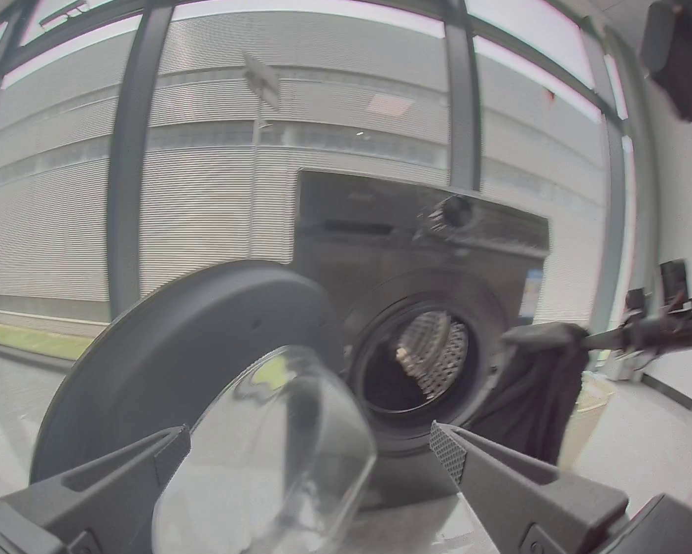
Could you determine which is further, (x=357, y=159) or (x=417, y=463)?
(x=357, y=159)

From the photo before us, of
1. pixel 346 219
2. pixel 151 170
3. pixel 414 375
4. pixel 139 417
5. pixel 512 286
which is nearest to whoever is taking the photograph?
pixel 139 417

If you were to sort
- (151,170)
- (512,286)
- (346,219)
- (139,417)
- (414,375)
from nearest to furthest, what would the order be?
(139,417) < (346,219) < (512,286) < (414,375) < (151,170)

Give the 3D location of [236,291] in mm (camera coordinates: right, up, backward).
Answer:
(-80, -10, -177)

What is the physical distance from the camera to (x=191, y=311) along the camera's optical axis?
5.61 inches

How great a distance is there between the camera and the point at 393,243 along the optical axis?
457 mm

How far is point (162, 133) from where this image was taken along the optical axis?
2.912 ft

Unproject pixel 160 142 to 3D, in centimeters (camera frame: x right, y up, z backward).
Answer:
(-79.8, 62.4, -89.1)

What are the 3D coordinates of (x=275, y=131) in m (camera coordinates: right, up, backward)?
(-0.282, 0.632, -0.996)

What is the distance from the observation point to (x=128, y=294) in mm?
866

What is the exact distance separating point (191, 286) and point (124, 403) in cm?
8.6

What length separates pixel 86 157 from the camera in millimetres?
752

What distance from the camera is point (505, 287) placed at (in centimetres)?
52.6

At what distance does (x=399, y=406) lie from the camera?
0.640m

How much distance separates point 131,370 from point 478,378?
65.7 cm

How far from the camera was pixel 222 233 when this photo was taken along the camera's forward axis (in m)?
1.003

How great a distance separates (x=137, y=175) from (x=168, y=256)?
39.3 cm

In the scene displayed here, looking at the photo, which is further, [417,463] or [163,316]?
[417,463]

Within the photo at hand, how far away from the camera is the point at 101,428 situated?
0.083 metres

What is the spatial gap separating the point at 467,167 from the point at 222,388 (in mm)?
1234

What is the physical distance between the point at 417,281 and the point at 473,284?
0.132m

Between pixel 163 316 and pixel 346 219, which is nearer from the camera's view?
pixel 163 316

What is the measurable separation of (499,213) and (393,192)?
0.241 meters
